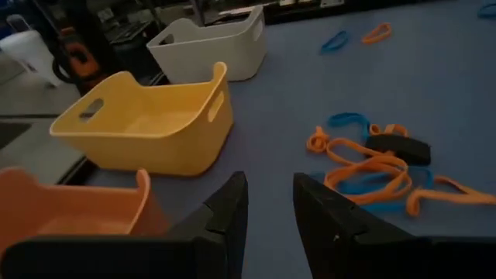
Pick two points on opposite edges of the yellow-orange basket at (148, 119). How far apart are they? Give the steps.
True size ≈ 20.9 cm
Opposite edges: (50, 134), (232, 116)
Size in the image = √((232 - 50)² + (134 - 116)²) = 183 px
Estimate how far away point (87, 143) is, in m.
0.280
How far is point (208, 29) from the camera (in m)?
0.517
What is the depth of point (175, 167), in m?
0.275
